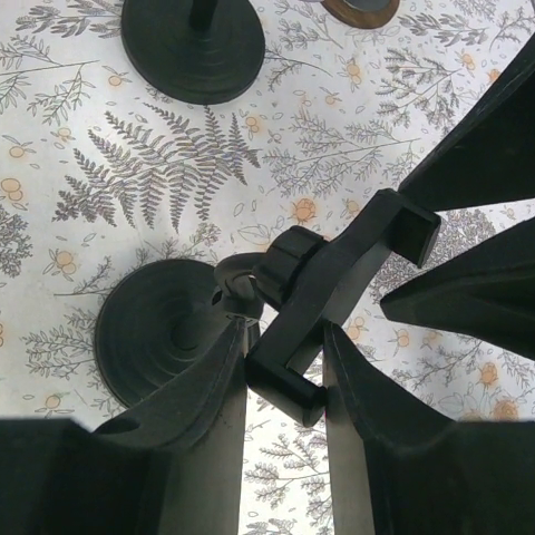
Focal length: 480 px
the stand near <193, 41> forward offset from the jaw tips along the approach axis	28.8 cm.
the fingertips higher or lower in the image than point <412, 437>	Higher.
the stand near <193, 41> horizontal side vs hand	Left.
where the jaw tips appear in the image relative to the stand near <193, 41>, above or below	Below.
